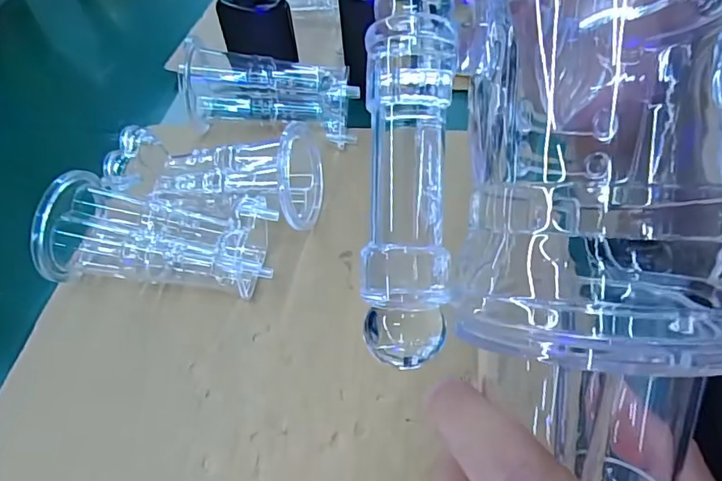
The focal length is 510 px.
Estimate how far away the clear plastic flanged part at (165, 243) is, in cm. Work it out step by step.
Edge pixels: (31, 224), (267, 246)
Physical size ≈ 15.2 cm
Size in the image = √((267 - 31)² + (246 - 224)²) = 237 px
Distance from the camera = focal length · physical size / size in the image = 510 · 15.2 / 237 = 32.7 cm
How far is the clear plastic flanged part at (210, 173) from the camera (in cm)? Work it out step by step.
Edge pixels: (119, 136), (323, 186)
Physical size ≈ 14.6 cm
Size in the image = √((323 - 119)² + (186 - 136)²) = 210 px
Distance from the camera = focal length · physical size / size in the image = 510 · 14.6 / 210 = 35.5 cm
